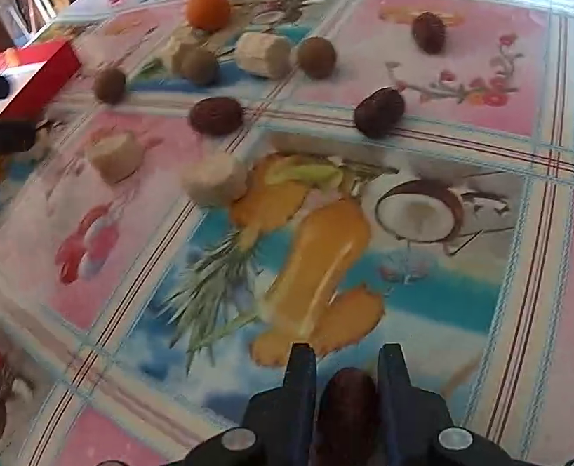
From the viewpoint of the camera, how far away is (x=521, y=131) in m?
0.165

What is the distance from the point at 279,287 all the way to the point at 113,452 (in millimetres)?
86

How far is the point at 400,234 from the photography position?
0.152 m

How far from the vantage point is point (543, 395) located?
0.340 ft

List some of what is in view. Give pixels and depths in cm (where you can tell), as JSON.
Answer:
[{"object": "red tray", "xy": [21, 79]}, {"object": "orange", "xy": [208, 10], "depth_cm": 27.9}, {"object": "dark red date", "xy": [347, 420], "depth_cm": 10.7}]

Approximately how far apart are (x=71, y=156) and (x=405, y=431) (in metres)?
0.256

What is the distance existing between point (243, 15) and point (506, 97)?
0.211 meters

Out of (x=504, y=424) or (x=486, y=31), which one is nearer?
(x=504, y=424)

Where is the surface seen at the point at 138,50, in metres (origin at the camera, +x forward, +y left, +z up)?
(0.322, 0.127, 0.150)

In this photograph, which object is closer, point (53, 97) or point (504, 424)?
point (504, 424)

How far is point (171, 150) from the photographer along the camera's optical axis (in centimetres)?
22.1

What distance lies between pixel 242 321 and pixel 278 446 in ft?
0.233

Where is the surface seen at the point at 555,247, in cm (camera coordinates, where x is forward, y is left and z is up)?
(13.0, -9.3, -0.5)

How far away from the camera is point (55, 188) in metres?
0.239

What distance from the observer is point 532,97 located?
0.175 meters

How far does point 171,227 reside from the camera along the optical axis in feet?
0.614

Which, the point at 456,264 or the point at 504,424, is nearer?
the point at 504,424

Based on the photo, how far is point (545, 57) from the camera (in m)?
0.190
